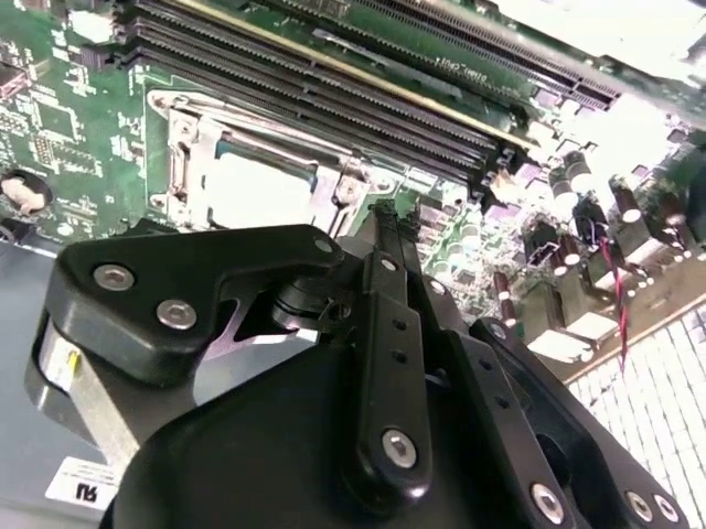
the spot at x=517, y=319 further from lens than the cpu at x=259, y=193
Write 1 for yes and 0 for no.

1

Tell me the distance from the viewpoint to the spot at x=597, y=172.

~6.5 inches.

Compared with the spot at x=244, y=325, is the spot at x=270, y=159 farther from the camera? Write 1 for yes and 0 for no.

1

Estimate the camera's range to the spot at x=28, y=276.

~9.2 inches.

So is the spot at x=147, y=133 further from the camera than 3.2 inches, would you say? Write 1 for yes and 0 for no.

1

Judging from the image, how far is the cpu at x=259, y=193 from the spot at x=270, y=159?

~0.7 inches.

